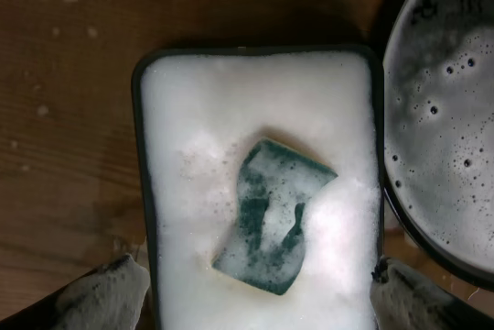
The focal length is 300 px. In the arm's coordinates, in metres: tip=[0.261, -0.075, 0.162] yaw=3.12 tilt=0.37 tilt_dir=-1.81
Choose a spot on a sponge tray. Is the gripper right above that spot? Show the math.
Sponge tray: pixel (180, 137)
Spot straight below the gripper: (239, 190)
Offset right in the picture ≈ -0.046 m
Offset up in the picture ≈ 0.041 m
Picture right, in the arm's axes = (cos(yaw), sin(yaw)) = (cos(3.12), sin(3.12)) = (-1.000, 0.022)
Picture up, in the arm's axes = (-sin(yaw), cos(yaw)) = (-0.022, -1.000)
Move = offset right × picture right + offset up × picture up = -0.046 × (-1.000, 0.022) + 0.041 × (-0.022, -1.000) = (0.045, -0.042) m
Goal = tip + move = (0.261, -0.075) + (0.045, -0.042) = (0.306, -0.117) m
Length of the move = √(0.045² + (-0.042)²) = 0.062 m
Lined up (within 0.02 m)? 0.062 ≥ 0.02, so no
